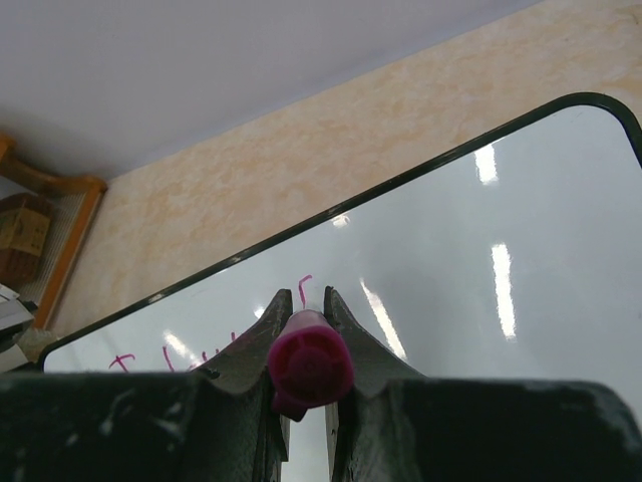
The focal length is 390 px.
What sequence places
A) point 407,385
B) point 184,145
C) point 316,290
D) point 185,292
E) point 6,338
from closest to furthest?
1. point 407,385
2. point 316,290
3. point 185,292
4. point 6,338
5. point 184,145

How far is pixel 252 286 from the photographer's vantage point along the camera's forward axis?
0.238 m

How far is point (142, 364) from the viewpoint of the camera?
275mm

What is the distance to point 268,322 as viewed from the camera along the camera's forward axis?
110 millimetres

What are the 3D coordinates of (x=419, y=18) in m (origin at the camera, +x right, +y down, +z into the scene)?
(0.125, -0.285, 0.492)

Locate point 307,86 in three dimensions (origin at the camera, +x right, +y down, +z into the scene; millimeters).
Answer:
(-20, -232, 578)

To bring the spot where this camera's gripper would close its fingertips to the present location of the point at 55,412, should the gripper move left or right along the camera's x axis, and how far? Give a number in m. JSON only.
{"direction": "left", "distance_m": 0.019}

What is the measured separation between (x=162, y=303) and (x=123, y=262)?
15.67 inches

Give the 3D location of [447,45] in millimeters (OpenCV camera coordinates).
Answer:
(161, -252, 495)

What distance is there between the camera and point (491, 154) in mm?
188

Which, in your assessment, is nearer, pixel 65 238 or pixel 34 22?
pixel 34 22

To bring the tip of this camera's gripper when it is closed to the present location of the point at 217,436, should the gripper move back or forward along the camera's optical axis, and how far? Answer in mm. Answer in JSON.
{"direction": "back", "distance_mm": 104}

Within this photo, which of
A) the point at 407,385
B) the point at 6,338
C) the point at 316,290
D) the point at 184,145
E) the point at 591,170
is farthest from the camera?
the point at 184,145

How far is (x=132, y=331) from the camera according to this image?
0.894 ft

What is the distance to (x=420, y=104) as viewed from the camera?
1.560 ft

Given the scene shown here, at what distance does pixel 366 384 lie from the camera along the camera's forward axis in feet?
0.231

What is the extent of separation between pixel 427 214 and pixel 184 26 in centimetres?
44.0

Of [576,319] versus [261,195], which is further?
[261,195]

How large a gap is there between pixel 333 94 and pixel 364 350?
1.694 ft

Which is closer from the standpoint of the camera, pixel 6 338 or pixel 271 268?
pixel 271 268

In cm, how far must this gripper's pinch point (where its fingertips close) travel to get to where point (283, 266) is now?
8.4

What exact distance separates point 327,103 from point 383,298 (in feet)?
1.326

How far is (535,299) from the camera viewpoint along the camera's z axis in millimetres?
191

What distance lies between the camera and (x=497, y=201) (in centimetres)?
19.0

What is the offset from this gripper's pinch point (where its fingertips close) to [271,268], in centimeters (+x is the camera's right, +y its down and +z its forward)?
(-2.6, -0.6, 8.4)

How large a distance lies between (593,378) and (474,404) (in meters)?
0.200

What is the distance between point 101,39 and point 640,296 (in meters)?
0.596
